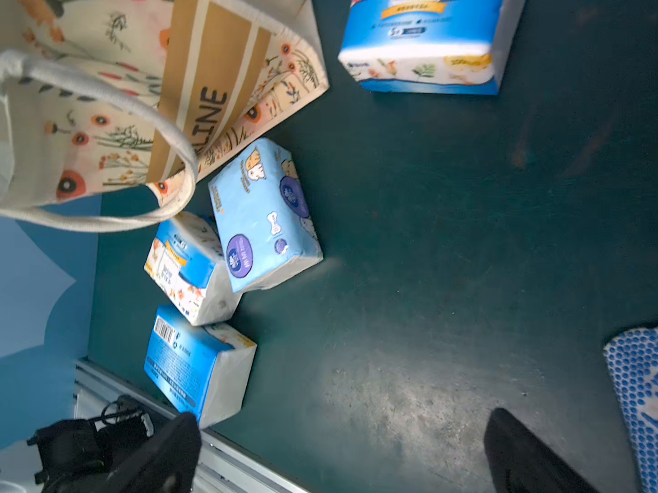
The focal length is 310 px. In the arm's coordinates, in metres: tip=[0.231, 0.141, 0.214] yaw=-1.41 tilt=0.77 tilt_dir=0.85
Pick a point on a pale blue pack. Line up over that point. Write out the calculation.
Pale blue pack: at (257, 198)
Where the gripper would land: (460, 345)
Error right in the picture ≈ -0.190 m
Error up in the picture ≈ 0.138 m
Picture right, in the arm's axes = (cos(yaw), sin(yaw)) = (cos(-1.41), sin(-1.41)) = (0.160, -0.987)
Picture up, in the arm's axes = (-sin(yaw), cos(yaw)) = (0.987, 0.160)
Move = error right × picture right + error up × picture up = -0.190 × (0.160, -0.987) + 0.138 × (0.987, 0.160) = (0.106, 0.210) m
Target = tip + move = (0.231, 0.141) + (0.106, 0.210) = (0.337, 0.351) m
Length of the move = √(0.106² + 0.210²) = 0.235 m
Lined up before the move (within 0.02 m)? 0.235 ≥ 0.02, so no
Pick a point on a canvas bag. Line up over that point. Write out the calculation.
Canvas bag: at (87, 133)
Where the gripper would land: (460, 345)
Error right in the picture ≈ -0.273 m
Error up in the picture ≈ 0.172 m
Picture right, in the arm's axes = (cos(yaw), sin(yaw)) = (cos(-1.41), sin(-1.41)) = (0.160, -0.987)
Picture up, in the arm's axes = (-sin(yaw), cos(yaw)) = (0.987, 0.160)
Move = error right × picture right + error up × picture up = -0.273 × (0.160, -0.987) + 0.172 × (0.987, 0.160) = (0.126, 0.297) m
Target = tip + move = (0.231, 0.141) + (0.126, 0.297) = (0.357, 0.438) m
Length of the move = √(0.126² + 0.297²) = 0.323 m
Lined up before the move (within 0.02 m)? 0.323 ≥ 0.02, so no
